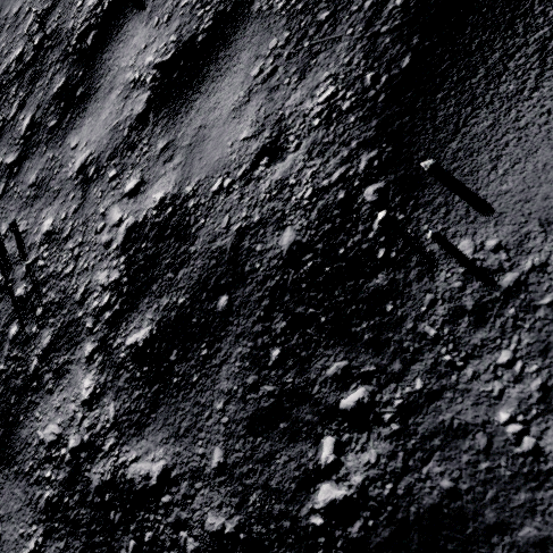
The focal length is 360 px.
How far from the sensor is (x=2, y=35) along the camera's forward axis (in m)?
3.31

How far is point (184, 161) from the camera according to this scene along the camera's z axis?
1432 mm

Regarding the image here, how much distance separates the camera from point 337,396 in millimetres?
889

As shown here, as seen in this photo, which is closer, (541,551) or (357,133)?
(541,551)

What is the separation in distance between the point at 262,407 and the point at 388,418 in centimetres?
34

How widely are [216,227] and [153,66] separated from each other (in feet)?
3.52

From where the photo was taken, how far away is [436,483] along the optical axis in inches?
29.2

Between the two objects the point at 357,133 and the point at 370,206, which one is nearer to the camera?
the point at 370,206

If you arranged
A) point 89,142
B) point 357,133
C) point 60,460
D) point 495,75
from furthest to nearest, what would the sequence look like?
1. point 89,142
2. point 60,460
3. point 357,133
4. point 495,75

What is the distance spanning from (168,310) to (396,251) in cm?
79

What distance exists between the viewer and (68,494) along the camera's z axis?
52.0 inches

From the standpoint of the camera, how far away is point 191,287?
124 centimetres

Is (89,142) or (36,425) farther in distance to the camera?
(89,142)

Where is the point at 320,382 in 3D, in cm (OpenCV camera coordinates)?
(11, 26, 92)

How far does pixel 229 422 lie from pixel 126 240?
0.88 metres

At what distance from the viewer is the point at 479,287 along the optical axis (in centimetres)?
78

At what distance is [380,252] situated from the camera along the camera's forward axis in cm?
91

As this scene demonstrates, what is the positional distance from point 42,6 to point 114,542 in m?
3.81

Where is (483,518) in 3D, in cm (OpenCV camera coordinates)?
(39, 45, 69)

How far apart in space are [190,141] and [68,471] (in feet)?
4.26

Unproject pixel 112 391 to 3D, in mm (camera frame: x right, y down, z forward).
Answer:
(-576, 402, 1328)

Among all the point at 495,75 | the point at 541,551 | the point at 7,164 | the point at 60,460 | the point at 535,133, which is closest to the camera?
the point at 541,551

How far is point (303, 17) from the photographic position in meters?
1.27
